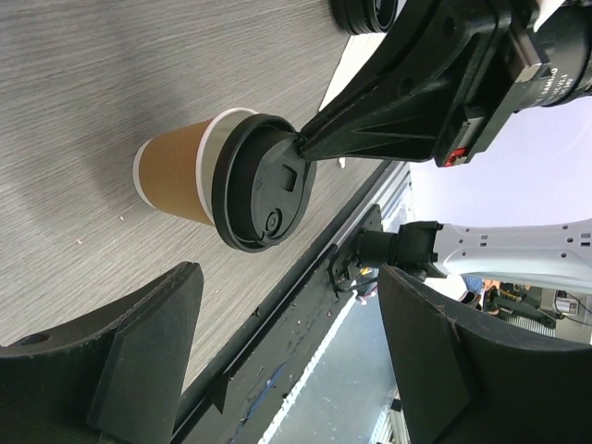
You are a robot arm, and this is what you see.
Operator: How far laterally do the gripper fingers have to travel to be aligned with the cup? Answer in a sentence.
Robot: Seen from the wrist camera, the cup is offset from the fingertips by 7 centimeters left.
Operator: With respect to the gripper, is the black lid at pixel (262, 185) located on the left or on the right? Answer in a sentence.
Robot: Relative to the end effector, the black lid at pixel (262, 185) falls on the left.
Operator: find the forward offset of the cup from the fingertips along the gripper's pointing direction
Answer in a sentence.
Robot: To be level with the cup, the gripper must still advance 10 centimeters.
